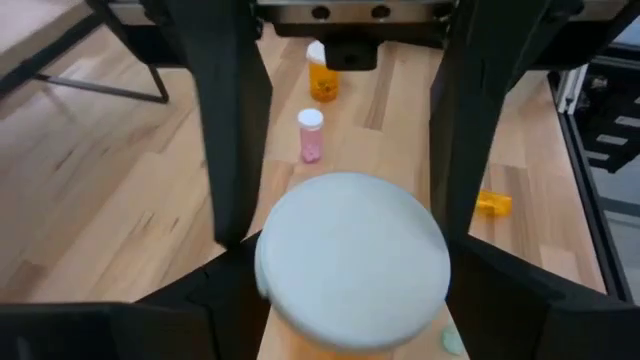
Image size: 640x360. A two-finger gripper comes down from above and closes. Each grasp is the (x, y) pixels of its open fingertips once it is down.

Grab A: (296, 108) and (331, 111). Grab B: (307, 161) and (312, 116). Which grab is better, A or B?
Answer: B

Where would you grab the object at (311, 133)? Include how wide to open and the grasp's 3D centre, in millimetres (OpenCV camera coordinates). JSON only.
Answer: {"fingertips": [[289, 137], [331, 137]], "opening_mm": 46, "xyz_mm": [-14, -50, 355]}

